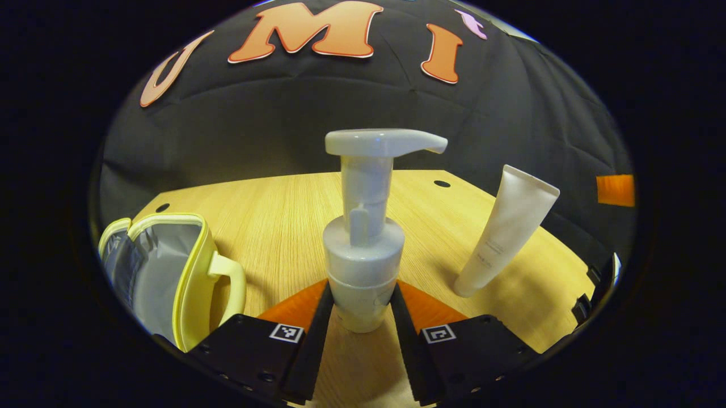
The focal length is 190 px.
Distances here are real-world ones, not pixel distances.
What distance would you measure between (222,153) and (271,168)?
16.5 centimetres

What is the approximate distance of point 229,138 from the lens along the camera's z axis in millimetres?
357

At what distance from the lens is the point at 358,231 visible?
0.085 m

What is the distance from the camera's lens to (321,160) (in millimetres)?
501

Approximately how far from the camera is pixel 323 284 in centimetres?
13.0

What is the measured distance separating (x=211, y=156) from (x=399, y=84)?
58.5 cm

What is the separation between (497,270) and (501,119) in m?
0.853

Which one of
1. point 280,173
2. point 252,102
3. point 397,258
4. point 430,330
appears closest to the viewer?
point 430,330

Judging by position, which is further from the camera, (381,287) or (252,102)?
(252,102)

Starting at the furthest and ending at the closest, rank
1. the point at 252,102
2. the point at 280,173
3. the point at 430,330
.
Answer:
the point at 280,173
the point at 252,102
the point at 430,330

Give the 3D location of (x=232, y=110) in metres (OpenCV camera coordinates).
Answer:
(-0.329, -0.278, 0.309)

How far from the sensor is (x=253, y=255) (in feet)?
0.699

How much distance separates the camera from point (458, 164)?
675 millimetres

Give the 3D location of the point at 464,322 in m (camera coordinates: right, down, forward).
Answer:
(0.051, 0.066, 0.062)

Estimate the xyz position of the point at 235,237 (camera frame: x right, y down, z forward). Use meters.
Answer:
(-0.208, 0.056, 0.241)

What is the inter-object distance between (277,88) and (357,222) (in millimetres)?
460

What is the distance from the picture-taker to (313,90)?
354mm

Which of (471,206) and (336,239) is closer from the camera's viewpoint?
(336,239)

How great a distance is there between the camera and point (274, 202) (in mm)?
354

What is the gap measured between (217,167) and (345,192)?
21.15 inches

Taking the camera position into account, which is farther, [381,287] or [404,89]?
[404,89]

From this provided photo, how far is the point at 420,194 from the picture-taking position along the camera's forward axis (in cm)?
42.2

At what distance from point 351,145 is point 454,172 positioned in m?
0.764
